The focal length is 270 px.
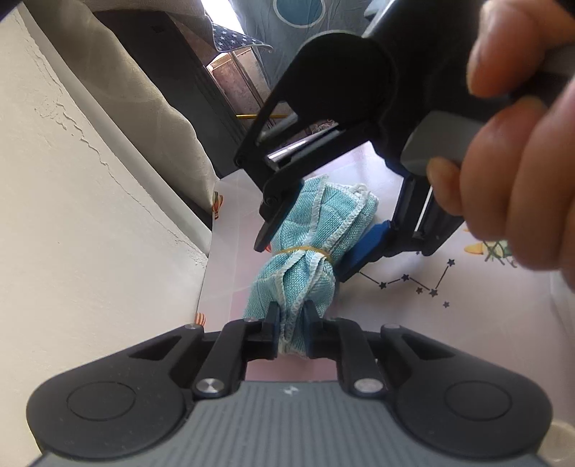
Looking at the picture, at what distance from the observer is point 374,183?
0.26 meters

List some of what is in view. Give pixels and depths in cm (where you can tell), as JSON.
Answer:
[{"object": "yellow rubber band", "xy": [306, 248]}, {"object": "light blue cloth", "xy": [316, 230], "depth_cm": 17.7}, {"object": "white textured wall", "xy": [90, 215], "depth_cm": 17.1}]

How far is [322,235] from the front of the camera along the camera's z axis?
0.17 metres

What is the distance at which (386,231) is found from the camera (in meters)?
0.17

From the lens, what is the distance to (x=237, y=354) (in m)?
0.08

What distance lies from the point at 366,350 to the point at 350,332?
0.01 m

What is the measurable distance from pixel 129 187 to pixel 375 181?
24.6 centimetres

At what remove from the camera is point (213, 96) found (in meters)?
0.59

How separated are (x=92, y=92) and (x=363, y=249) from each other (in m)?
0.33

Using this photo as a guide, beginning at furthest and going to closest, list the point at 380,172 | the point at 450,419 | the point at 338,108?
the point at 380,172 > the point at 338,108 > the point at 450,419

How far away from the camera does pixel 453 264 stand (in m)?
0.17

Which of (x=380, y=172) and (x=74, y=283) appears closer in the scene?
(x=74, y=283)

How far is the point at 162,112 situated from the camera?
26.7 centimetres

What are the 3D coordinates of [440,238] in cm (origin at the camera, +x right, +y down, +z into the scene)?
(9.4, -0.4, 15.0)

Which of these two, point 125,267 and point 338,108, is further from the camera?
point 125,267

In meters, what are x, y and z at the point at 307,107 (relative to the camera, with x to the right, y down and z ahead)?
(0.007, -0.057, 0.101)

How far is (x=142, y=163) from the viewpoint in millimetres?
243

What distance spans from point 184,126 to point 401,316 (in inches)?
12.40
